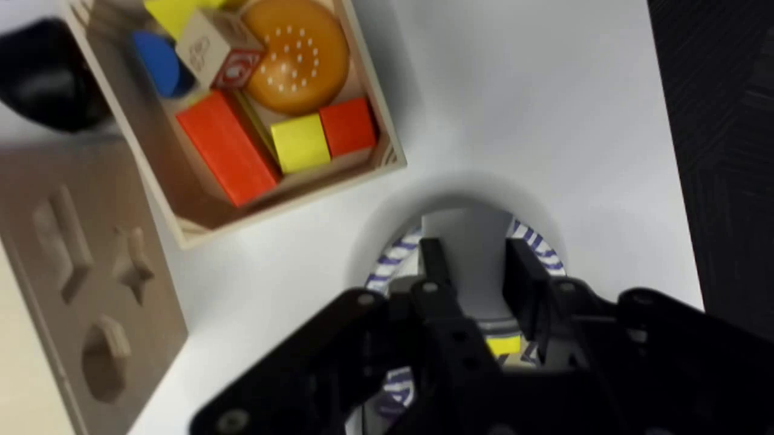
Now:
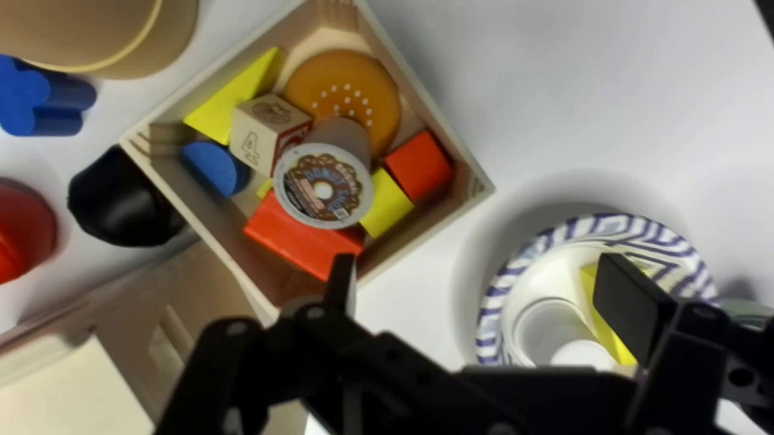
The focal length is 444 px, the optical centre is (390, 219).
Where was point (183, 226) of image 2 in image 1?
[101, 119]
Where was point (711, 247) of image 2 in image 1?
[576, 269]
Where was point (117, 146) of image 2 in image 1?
[52, 17]
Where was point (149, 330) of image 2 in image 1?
[37, 199]
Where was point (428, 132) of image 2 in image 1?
[365, 99]
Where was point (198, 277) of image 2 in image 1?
[105, 170]
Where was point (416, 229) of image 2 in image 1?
[330, 180]
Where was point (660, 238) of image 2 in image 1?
[537, 248]
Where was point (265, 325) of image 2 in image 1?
[162, 239]
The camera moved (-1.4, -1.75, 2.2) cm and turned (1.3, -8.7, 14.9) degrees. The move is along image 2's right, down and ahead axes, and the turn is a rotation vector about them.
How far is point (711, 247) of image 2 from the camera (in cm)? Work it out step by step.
In image 1: (576, 269)
Lens distortion: small
With the camera's turn undone = (576, 269) rotated by (-1.3, 8.7, -14.9) degrees = (670, 221)
Shift in x = 670 - 711 = -41 px
Pixels from centre = 670 - 390 = 280 px
Depth = (focal length * move right - pixels from centre * move ahead) / shift = (444 * (-1.4) - 280 * 2.2) / (-41) = (-621.6 - 616) / (-41) = -1237.6 / (-41) = 30.2 cm
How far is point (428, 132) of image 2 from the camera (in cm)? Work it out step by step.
In image 1: (365, 99)
Lens distortion: small
With the camera's turn undone = (365, 99) rotated by (-1.3, 8.7, -14.9) degrees = (403, 112)
Shift in x = 403 - 428 = -25 px
Pixels from centre = 403 - 390 = 13 px
Depth = (focal length * move right - pixels from centre * move ahead) / shift = (444 * (-1.4) - 13 * 2.2) / (-25) = (-621.6 - 28.6) / (-25) = -650.2 / (-25) = 26.0 cm
